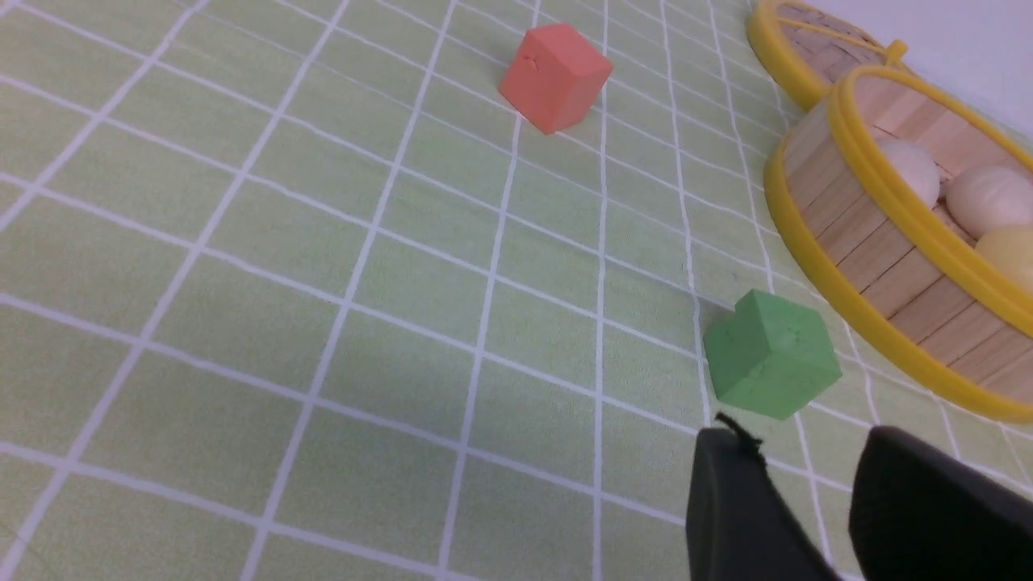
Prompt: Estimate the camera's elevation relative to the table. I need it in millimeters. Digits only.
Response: 182

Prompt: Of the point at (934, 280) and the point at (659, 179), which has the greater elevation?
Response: point at (934, 280)

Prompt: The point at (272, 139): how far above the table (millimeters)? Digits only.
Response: 0

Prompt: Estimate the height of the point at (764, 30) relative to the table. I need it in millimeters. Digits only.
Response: 18

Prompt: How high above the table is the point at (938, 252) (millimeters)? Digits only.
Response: 57

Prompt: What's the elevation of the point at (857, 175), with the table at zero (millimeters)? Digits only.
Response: 52

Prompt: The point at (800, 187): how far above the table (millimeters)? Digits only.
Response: 22

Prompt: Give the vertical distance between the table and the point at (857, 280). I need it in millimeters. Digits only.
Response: 18

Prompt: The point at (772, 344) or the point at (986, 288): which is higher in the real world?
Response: point at (986, 288)

